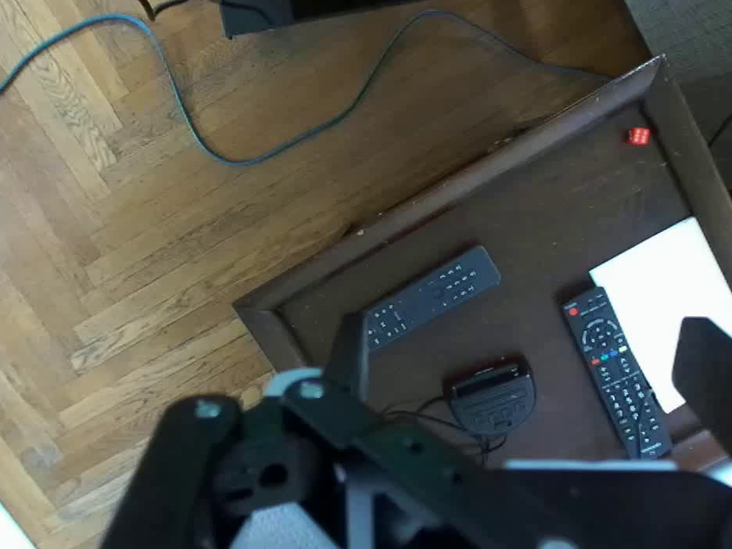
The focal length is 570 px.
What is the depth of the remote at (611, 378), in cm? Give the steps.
Actual size ≈ 5.1 cm
Edges: (596, 386), (638, 366)
Size in pixels = √((638 - 596)² + (386 - 366)²) = 47 px
Depth = focal length · actual size / size in pixels = 570 · 5.1 / 47 = 61.9 cm
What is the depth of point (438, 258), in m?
0.62
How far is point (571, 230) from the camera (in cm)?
61.9
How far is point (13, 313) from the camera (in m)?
1.35
